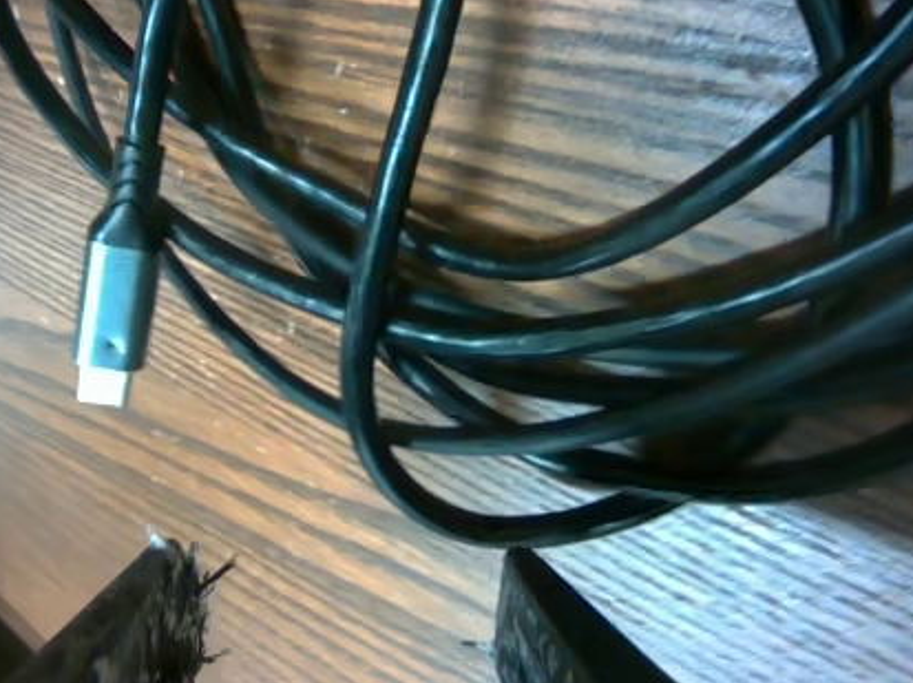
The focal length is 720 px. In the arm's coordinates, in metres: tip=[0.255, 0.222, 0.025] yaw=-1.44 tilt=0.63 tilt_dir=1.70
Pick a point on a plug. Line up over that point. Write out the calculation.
Plug: at (109, 321)
Spot straight below the gripper: (428, 506)
Offset right in the picture ≈ -0.046 m
Offset up in the picture ≈ 0.024 m
Picture right, in the arm's axes = (cos(yaw), sin(yaw)) = (cos(-1.44), sin(-1.44)) = (0.130, -0.991)
Picture up, in the arm's axes = (-sin(yaw), cos(yaw)) = (0.991, 0.130)
Move = offset right × picture right + offset up × picture up = -0.046 × (0.130, -0.991) + 0.024 × (0.991, 0.130) = (0.018, 0.049) m
Goal = tip + move = (0.255, 0.222) + (0.018, 0.049) = (0.273, 0.271) m
Distance to move = √(0.018² + 0.049²) = 0.052 m
Lined up already (within 0.02 m)? 0.052 ≥ 0.02, so no
